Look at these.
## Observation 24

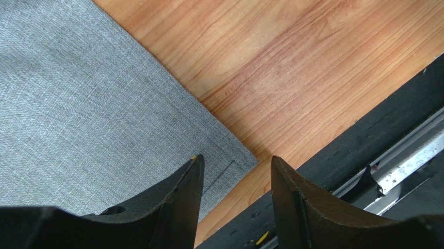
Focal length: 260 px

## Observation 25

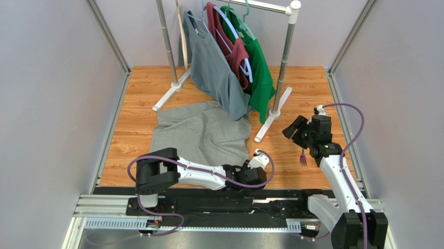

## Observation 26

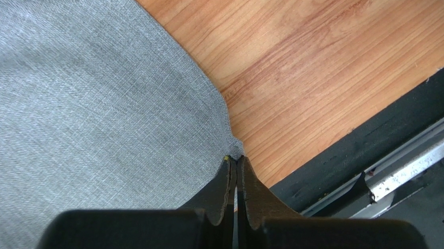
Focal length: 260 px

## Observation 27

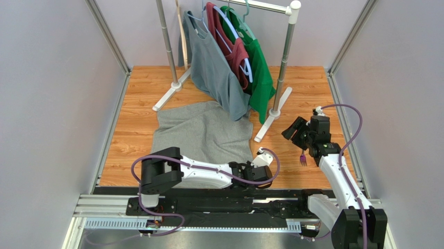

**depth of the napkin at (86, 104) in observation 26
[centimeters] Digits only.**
15.6

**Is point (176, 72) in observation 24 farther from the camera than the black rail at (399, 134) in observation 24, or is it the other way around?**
black rail at (399, 134) in observation 24

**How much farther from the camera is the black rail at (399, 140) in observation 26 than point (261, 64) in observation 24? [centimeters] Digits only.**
2.5

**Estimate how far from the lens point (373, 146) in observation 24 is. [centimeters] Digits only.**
17.2

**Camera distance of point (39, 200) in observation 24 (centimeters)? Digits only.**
15.9

